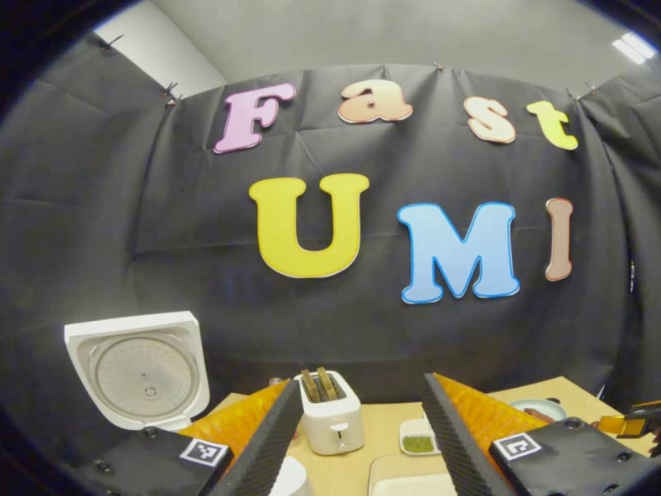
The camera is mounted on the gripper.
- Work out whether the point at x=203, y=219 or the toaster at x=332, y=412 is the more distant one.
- the point at x=203, y=219
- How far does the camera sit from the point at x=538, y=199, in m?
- approximately 0.682 m
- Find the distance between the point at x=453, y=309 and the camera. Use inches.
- approximately 28.1 in
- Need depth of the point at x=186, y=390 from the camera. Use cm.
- approximately 40.5 cm
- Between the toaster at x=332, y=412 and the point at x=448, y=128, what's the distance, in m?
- approximately 0.981 m
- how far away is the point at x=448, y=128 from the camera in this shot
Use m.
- approximately 0.748 m
